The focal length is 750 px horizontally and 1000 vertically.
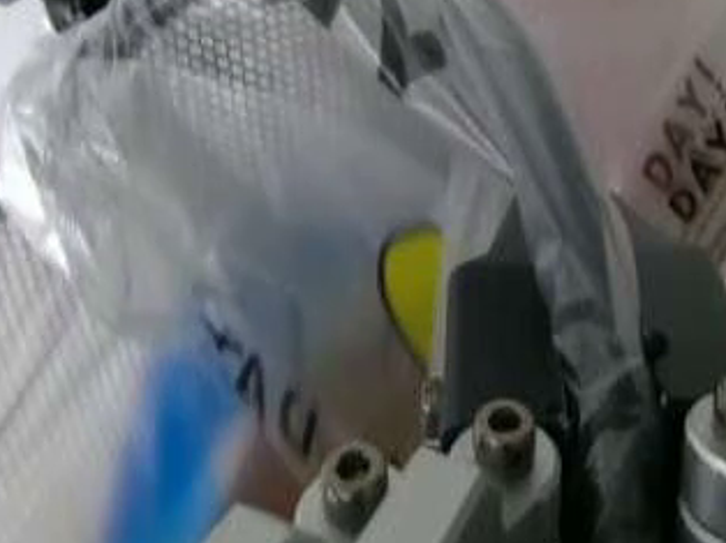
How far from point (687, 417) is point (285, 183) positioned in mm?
106

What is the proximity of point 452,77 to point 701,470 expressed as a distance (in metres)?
0.063

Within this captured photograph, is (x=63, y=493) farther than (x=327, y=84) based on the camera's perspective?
Yes

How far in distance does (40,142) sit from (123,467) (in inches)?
2.46

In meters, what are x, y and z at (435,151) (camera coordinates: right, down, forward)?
(0.015, -0.018, 0.147)

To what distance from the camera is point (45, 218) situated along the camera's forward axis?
195mm

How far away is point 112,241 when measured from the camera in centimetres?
19.3

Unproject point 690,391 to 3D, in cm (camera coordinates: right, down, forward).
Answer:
(4.3, 1.2, 9.4)

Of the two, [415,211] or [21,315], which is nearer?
[415,211]

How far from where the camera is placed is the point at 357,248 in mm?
174

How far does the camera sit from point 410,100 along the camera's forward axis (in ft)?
0.464

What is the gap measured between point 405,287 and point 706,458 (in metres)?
0.092

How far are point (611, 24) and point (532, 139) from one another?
8.25 inches

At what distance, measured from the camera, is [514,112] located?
0.112 metres

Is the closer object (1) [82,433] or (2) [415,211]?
(2) [415,211]

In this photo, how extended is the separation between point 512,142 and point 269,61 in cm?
6.9

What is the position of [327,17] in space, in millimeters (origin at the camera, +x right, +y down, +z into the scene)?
(-6, -37, 147)

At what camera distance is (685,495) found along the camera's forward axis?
0.297 feet

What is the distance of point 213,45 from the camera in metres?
0.169

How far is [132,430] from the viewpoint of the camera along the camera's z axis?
0.643 feet

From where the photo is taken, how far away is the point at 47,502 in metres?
0.199
